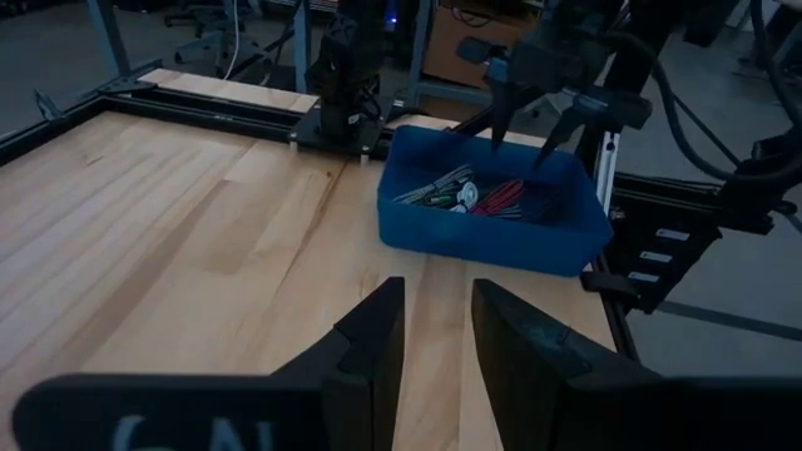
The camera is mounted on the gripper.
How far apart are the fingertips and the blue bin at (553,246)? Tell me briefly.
roughly 35.7 centimetres

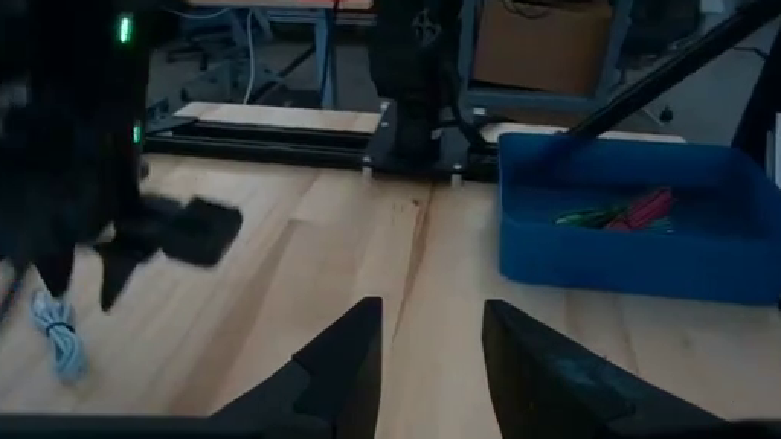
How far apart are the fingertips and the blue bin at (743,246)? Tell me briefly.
roughly 37.8 centimetres

